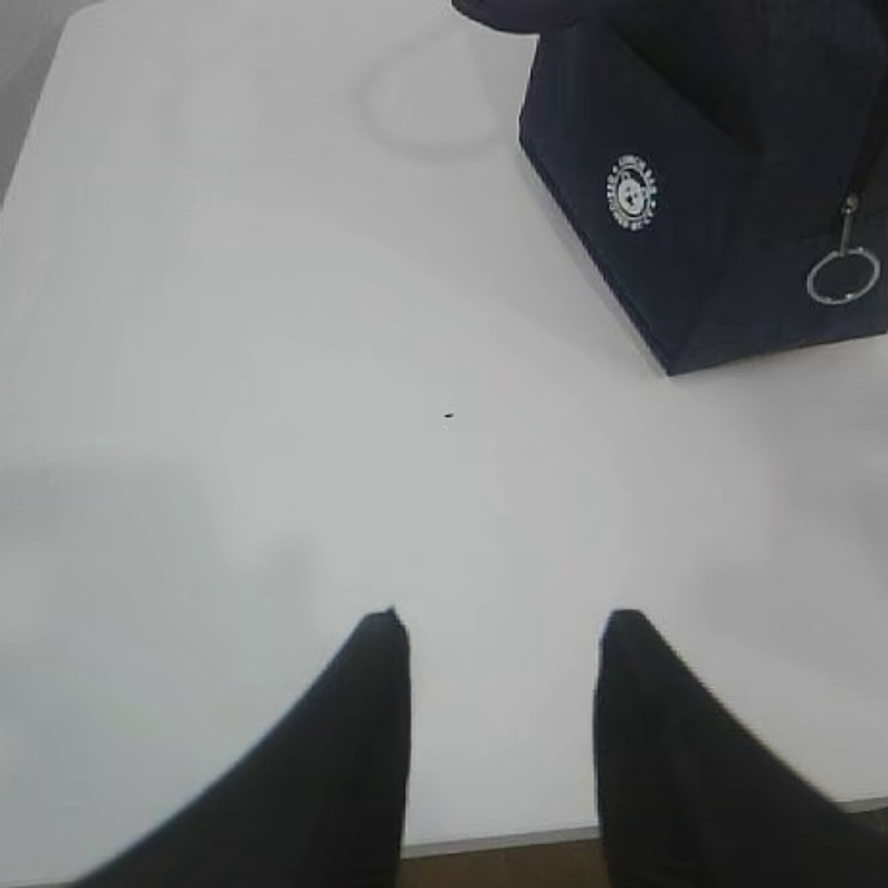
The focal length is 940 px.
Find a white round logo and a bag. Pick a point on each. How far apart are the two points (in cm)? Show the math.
White round logo: pixel (631, 183), depth ≈ 44.8 cm
Bag: pixel (735, 152), depth ≈ 37.6 cm
Offset in the image plane ≈ 3.0 cm
Depth offset = 44.8 - 37.6 = 7.2 cm
Total distance = sqrt(offset in the image plane^2 + depth offset^2) = sqrt(3.0^2 + 7.2^2) = 7.8 cm
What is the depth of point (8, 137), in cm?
71.5
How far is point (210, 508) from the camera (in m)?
0.426
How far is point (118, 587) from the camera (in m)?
0.404
